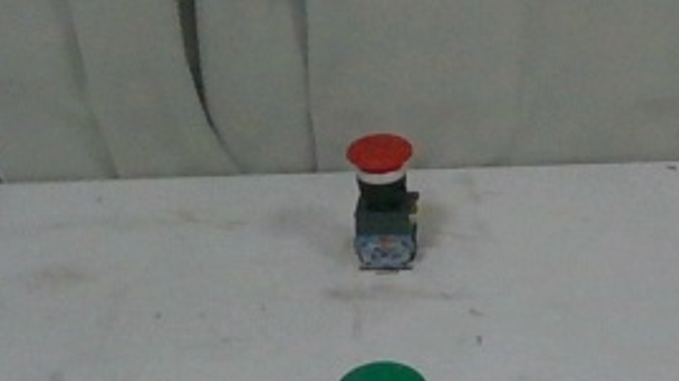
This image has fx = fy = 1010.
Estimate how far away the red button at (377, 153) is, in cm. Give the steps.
Physical span: about 3.6 cm
Edges: (347, 153), (410, 153)
Apparent span = 410 - 347 = 63 px
Depth = focal length * physical span / apparent span = 1010 * 3.6 / 63 = 57.7 cm
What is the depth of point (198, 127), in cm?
67.4
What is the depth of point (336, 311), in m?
0.566
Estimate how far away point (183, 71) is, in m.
0.643
